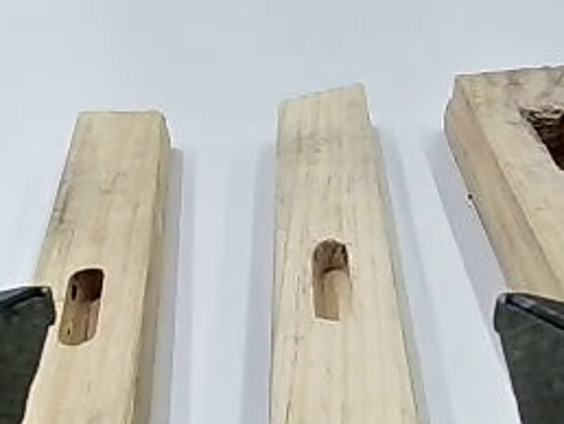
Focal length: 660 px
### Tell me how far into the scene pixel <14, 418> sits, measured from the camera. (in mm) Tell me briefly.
The camera is separated from pixel <14, 418> by 83 mm.

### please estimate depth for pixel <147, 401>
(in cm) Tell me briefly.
The distance between the lens and pixel <147, 401> is 17.3 cm.

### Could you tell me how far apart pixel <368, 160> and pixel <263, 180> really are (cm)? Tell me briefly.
The Euclidean distance from pixel <368, 160> to pixel <263, 180> measures 4.9 cm.

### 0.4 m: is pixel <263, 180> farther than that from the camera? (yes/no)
No.

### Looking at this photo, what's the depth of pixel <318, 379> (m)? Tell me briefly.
Pixel <318, 379> has a depth from the camera of 0.158 m.

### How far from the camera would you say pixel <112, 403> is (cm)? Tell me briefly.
From the viewpoint of this photo, pixel <112, 403> is 15.7 cm away.

